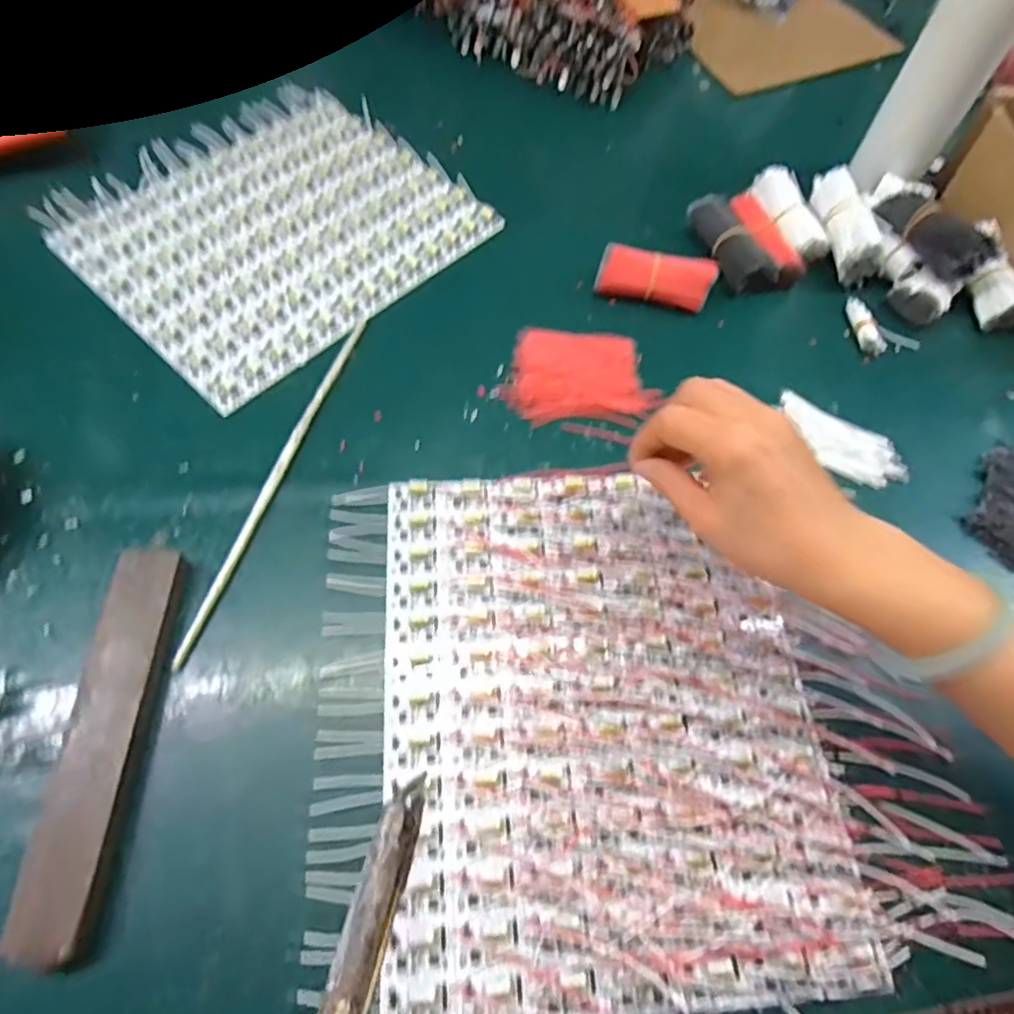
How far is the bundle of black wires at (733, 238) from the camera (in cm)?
51.8
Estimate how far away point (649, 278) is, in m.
0.484
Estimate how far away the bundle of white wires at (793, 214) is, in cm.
53.6
